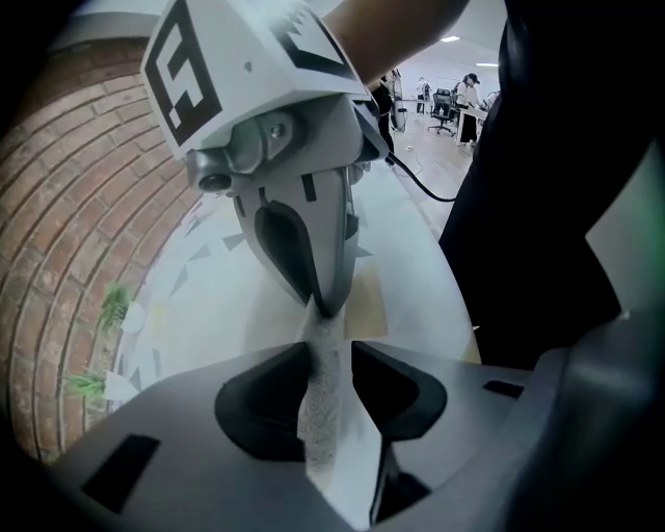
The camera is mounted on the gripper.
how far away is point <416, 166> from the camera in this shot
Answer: Somewhere near 1.860 m.
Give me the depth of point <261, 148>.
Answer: About 0.071 m.
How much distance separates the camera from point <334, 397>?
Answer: It's roughly 0.076 m from the lens.
